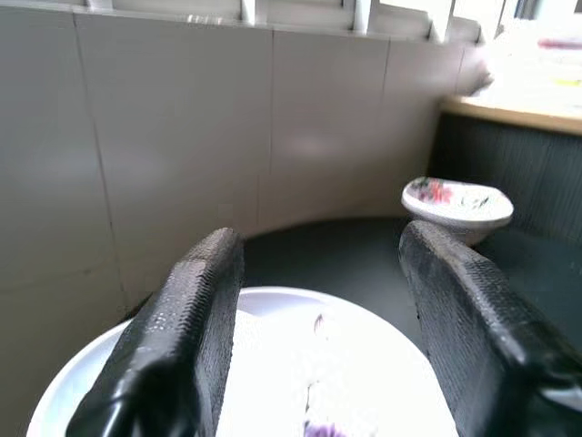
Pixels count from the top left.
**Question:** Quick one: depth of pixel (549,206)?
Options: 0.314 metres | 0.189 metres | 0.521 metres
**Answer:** 0.521 metres

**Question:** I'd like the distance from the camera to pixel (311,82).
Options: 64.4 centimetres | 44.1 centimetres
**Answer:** 44.1 centimetres

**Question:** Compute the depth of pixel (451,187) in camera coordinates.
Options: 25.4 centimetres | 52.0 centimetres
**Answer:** 52.0 centimetres

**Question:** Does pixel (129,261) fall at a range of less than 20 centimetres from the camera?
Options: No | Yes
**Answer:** No

